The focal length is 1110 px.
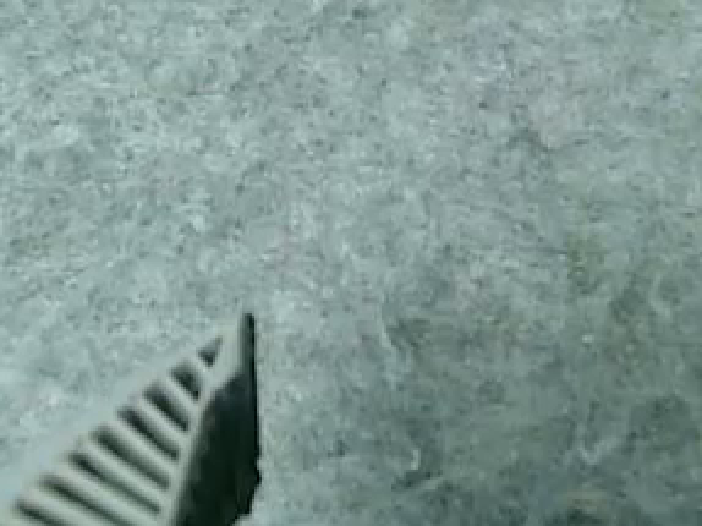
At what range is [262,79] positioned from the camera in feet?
0.667

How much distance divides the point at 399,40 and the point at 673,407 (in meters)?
0.081

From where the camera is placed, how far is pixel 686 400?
0.630 feet

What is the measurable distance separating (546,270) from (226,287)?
0.184 ft

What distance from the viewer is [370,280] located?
194 millimetres

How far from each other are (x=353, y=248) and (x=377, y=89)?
3.1 centimetres

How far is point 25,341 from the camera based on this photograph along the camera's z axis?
0.190m

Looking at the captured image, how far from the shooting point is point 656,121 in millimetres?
204

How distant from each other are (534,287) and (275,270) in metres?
0.045

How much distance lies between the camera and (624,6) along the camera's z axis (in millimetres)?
209

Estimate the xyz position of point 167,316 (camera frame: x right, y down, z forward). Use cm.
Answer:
(-3.1, 0.9, 19.1)

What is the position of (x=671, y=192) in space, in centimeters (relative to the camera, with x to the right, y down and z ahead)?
(5.8, -1.3, 20.1)

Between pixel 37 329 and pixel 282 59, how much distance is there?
0.212 ft

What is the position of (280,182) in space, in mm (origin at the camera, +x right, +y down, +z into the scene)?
(-13, -14, 198)

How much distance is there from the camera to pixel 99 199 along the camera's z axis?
197 millimetres

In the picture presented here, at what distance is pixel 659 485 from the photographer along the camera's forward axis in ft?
0.617

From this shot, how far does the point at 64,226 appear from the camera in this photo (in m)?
0.196

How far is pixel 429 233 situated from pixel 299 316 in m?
0.027
